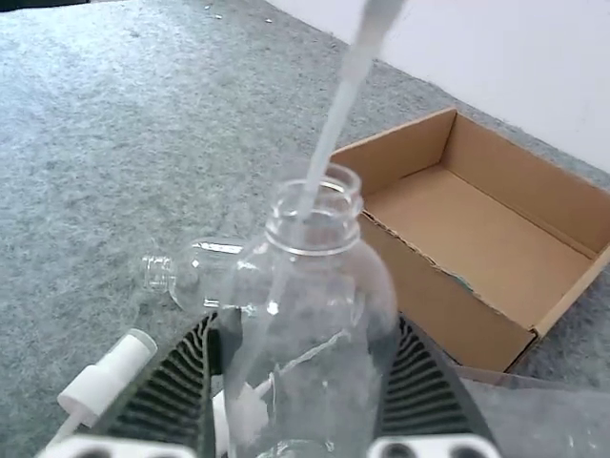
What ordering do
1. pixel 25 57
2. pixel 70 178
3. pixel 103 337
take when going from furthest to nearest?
pixel 25 57 > pixel 70 178 > pixel 103 337

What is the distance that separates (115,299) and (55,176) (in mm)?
124

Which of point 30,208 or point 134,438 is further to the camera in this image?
point 30,208

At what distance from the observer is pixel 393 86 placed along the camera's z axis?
0.522 meters

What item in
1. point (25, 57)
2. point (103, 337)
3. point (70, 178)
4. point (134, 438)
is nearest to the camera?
point (134, 438)

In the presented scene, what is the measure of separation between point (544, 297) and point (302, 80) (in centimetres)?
31.9

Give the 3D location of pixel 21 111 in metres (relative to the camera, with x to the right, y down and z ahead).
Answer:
(-0.242, -0.098, 0.356)

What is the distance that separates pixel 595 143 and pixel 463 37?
17.3 centimetres

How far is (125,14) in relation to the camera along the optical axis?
0.532 m

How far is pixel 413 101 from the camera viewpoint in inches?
19.55

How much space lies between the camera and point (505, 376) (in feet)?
0.799

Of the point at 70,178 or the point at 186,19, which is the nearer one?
the point at 70,178

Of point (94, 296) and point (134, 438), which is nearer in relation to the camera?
point (134, 438)

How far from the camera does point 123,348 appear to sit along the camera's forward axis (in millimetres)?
209

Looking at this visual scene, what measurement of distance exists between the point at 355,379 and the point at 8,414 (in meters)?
0.176

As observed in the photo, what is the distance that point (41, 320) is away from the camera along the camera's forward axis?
0.730 feet

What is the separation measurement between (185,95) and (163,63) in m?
0.073

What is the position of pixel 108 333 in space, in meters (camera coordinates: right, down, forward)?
(-0.107, 0.054, 0.223)

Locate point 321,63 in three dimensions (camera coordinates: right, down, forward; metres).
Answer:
(0.009, -0.196, 0.508)

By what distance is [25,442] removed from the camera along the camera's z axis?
0.182 meters

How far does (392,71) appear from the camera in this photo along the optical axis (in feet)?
1.805

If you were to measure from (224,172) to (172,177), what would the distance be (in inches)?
1.55

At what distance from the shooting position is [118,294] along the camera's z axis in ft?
0.791
